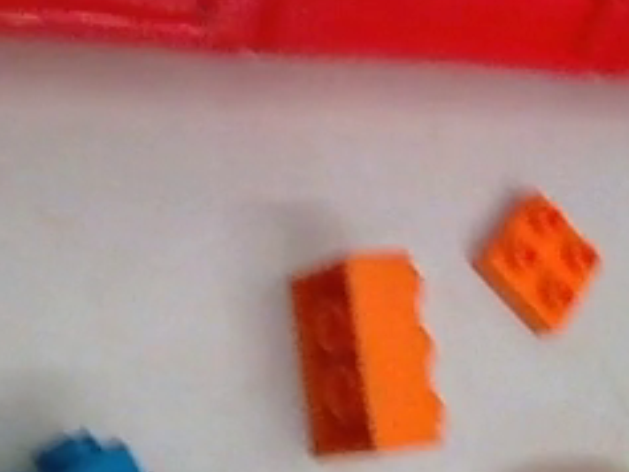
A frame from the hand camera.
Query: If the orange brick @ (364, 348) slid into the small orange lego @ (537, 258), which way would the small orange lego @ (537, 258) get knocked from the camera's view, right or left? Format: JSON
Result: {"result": "right"}
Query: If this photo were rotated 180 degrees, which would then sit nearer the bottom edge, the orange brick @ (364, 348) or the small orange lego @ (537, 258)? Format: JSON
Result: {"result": "the small orange lego"}
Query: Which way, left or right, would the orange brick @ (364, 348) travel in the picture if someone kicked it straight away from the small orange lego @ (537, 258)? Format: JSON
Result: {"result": "left"}
